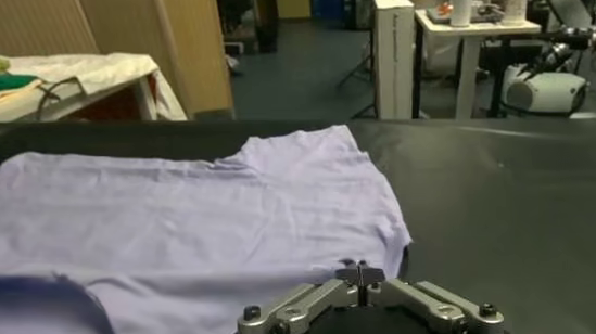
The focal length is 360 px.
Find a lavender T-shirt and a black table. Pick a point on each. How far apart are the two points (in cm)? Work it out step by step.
Lavender T-shirt: at (199, 227), depth ~ 36.4 cm
Black table: at (534, 210), depth ~ 36.2 cm
Offset in the image plane ~ 34.2 cm
Depth offset = 36.4 - 36.2 = 0.2 cm
Straight-line distance = sqrt(offset in the image plane**2 + depth offset**2) = sqrt(34.2**2 + 0.2**2) = 34.2 cm
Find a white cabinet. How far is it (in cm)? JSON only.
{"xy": [392, 49], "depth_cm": 117.2}
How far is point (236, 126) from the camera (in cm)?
58.3
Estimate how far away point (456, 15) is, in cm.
121.2
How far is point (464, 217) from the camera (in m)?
0.36
